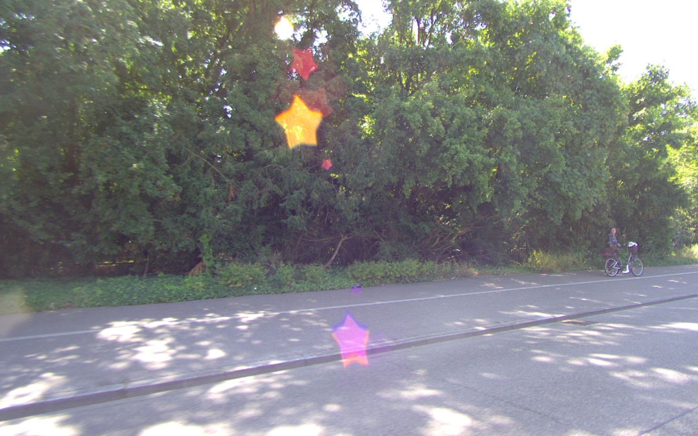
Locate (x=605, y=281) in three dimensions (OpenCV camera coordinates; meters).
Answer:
(7.82, 1.88, 12.33)

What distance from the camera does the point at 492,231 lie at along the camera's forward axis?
1663 centimetres

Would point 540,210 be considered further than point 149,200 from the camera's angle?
Yes

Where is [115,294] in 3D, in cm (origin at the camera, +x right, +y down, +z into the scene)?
(-460, 143, 774)

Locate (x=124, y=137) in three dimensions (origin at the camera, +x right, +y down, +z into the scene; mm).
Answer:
(-4953, -1713, 8756)

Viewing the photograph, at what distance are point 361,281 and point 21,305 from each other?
713 cm

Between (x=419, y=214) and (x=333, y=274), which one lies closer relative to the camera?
(x=333, y=274)

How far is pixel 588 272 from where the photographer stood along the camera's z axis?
48.3 feet

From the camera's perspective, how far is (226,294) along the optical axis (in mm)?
8714

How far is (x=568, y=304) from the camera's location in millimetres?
8763

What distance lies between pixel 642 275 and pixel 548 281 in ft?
16.2

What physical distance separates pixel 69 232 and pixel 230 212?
398cm

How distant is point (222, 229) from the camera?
10353 millimetres

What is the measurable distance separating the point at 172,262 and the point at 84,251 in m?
2.03

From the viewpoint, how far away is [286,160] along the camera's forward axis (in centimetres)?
1151

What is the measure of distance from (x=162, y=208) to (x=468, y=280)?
8.71m

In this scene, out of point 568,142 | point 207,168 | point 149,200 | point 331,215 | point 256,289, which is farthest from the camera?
point 568,142

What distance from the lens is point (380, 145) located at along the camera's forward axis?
1044 cm

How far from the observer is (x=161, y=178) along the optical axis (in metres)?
8.64

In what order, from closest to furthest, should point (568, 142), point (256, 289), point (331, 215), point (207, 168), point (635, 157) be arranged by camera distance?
1. point (256, 289)
2. point (207, 168)
3. point (331, 215)
4. point (568, 142)
5. point (635, 157)

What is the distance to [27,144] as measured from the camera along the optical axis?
8.35 m

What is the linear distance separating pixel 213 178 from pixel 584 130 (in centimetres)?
1352
